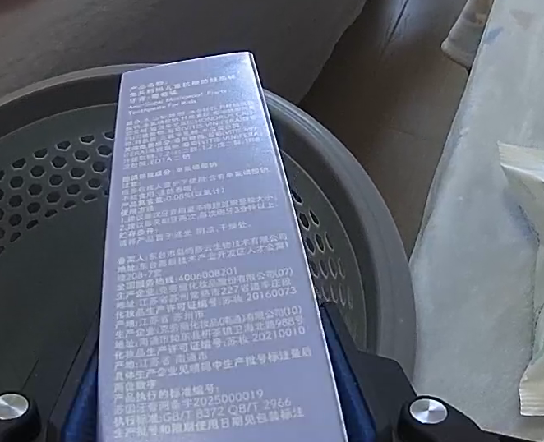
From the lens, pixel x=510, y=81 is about 25 cm away.
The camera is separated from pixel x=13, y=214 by 28 cm.
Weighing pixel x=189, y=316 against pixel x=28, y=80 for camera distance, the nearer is pixel x=189, y=316.
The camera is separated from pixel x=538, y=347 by 16 cm.
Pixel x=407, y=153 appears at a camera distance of 86 cm.
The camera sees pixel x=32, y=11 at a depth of 28 cm.
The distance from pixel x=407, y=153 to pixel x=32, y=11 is 70 cm.
